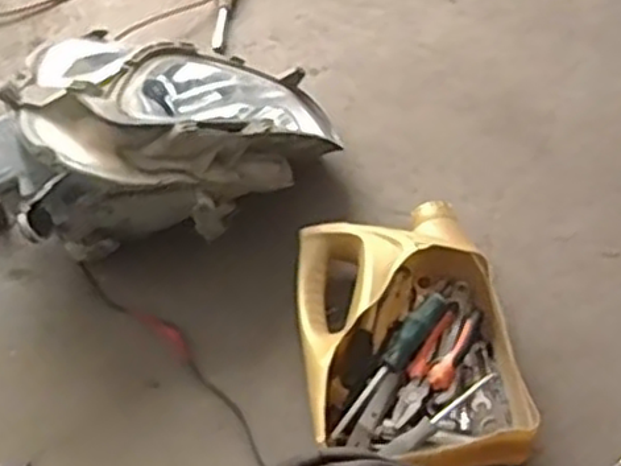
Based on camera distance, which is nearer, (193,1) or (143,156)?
(143,156)

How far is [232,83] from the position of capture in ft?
3.47

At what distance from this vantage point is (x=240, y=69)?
40.22 inches

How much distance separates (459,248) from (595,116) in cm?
32.1

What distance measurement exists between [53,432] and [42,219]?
0.23 metres

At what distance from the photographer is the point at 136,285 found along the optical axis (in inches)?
38.83

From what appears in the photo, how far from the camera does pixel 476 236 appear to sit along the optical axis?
969 mm

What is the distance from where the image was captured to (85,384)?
92.6cm

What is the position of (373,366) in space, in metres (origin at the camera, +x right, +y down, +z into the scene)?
(0.067, 0.138, 0.870)

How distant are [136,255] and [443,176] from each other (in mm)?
382

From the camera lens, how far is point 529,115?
1.08 m

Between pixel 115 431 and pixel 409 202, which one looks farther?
pixel 409 202

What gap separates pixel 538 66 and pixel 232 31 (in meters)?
0.43

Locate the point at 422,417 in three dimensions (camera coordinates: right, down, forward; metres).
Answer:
(0.113, 0.185, 0.836)

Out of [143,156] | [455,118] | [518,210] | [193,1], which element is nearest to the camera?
[143,156]

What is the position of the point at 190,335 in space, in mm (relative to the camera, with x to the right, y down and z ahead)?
(-130, 113, 946)

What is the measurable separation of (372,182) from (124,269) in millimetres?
312

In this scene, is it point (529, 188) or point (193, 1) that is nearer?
point (529, 188)

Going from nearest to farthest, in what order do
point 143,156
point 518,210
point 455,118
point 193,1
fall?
point 143,156
point 518,210
point 455,118
point 193,1

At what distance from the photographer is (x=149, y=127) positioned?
85.8 cm

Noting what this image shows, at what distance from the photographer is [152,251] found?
1018 millimetres

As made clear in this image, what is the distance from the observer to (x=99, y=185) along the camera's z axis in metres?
0.85

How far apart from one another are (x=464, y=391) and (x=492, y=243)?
187 mm
